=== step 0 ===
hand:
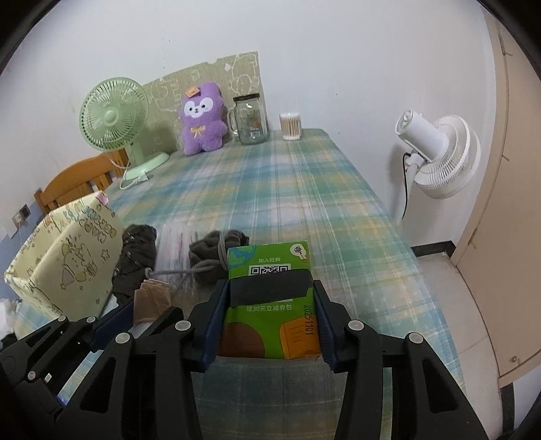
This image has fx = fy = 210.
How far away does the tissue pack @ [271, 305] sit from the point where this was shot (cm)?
10.1 cm

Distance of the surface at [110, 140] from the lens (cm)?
41.2 cm

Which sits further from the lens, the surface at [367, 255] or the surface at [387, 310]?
the surface at [367, 255]

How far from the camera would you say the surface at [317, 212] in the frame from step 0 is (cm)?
25.9 cm

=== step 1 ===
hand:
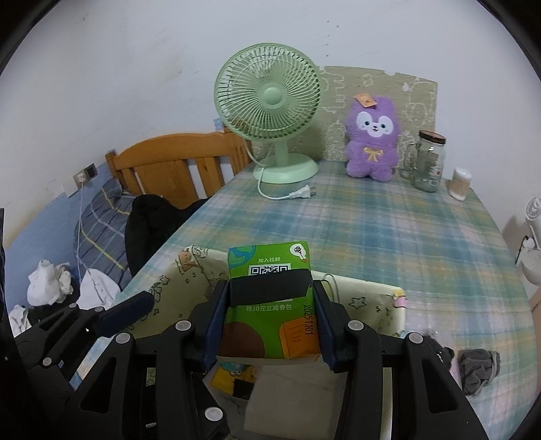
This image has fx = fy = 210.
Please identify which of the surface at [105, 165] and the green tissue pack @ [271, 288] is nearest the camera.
the green tissue pack @ [271, 288]

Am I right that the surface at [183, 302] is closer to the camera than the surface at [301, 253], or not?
no

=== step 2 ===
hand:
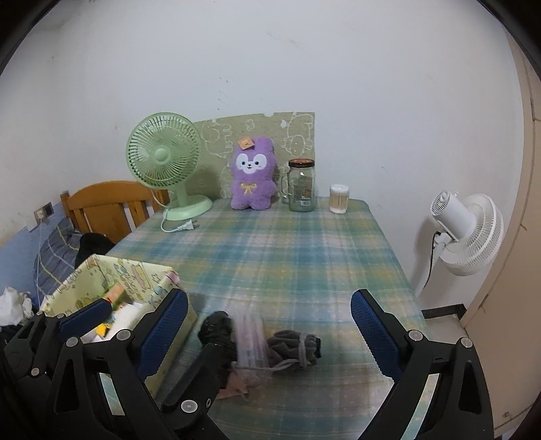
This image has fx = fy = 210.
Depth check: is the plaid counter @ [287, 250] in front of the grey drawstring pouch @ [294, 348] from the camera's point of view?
no

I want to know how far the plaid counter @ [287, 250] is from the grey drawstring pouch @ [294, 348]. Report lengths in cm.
24.3 cm

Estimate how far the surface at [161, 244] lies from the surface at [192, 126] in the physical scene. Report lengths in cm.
31.7 cm

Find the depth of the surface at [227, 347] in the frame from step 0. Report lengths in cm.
9.1 cm

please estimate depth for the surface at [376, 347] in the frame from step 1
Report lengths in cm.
6.2 cm

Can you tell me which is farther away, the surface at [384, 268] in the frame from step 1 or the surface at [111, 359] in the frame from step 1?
the surface at [384, 268] in the frame from step 1

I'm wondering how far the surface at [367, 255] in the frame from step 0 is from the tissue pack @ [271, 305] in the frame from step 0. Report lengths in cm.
13.7 cm

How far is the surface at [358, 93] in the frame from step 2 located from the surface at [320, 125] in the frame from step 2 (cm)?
16.8 cm

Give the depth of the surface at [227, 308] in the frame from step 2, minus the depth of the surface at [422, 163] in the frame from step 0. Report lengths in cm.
-18.2 cm

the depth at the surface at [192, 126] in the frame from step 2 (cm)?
47.0 cm

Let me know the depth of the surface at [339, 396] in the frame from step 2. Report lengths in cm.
17.0 cm

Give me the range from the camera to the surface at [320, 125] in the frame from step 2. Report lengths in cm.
56.6 cm

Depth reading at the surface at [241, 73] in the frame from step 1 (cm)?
30.9 cm

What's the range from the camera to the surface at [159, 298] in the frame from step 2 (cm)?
20.2 cm

